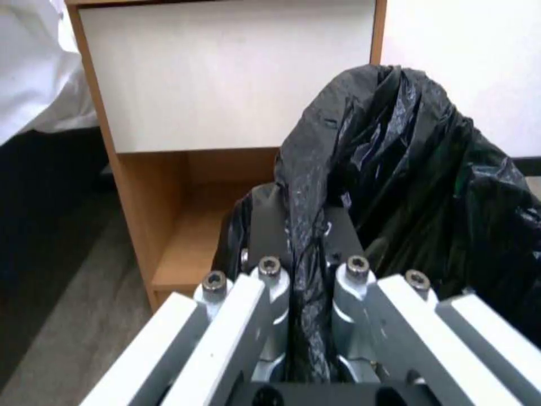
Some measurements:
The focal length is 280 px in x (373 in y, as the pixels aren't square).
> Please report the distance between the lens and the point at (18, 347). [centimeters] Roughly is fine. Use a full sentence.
The point at (18, 347) lies at roughly 52 cm from the camera.
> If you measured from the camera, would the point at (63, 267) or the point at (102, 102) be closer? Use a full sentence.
When the point at (63, 267) and the point at (102, 102) are compared by distance to the camera, the closer is the point at (102, 102).
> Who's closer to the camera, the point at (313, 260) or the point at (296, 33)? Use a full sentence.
Comparing the point at (313, 260) with the point at (296, 33), the nearer to the camera is the point at (313, 260).
